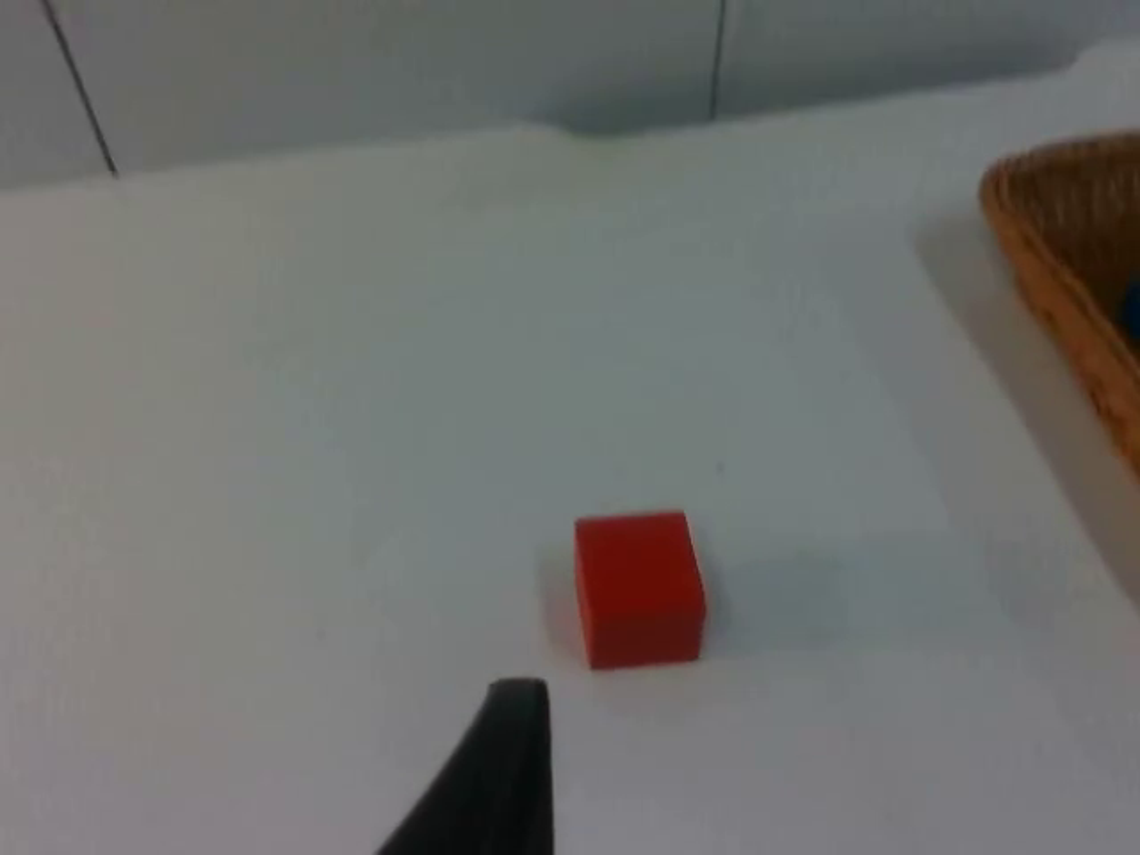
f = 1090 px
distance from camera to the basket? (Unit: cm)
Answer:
62.6 cm
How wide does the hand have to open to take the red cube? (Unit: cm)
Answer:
5.2 cm
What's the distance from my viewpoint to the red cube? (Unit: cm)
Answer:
45.5 cm
